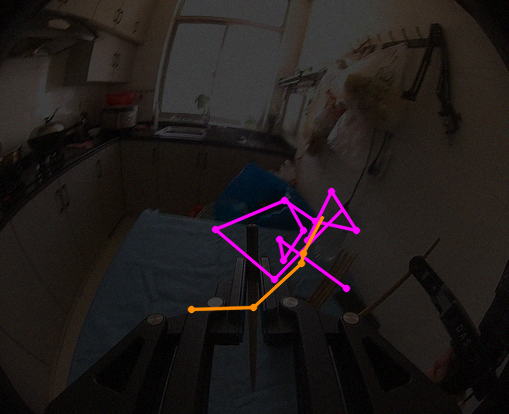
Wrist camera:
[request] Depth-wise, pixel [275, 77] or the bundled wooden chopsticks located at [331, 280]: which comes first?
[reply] It looks like the bundled wooden chopsticks located at [331, 280] is nearer.
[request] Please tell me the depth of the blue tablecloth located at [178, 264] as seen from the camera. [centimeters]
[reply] 46.4 centimeters from the camera.
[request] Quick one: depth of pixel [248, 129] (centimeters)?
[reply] Around 189.4 centimeters.
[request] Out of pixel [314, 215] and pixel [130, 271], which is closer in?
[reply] Should be pixel [130, 271].
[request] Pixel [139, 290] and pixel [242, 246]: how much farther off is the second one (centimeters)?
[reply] It's 21.8 centimeters deeper.
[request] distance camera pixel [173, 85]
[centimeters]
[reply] Roughly 160.6 centimeters.
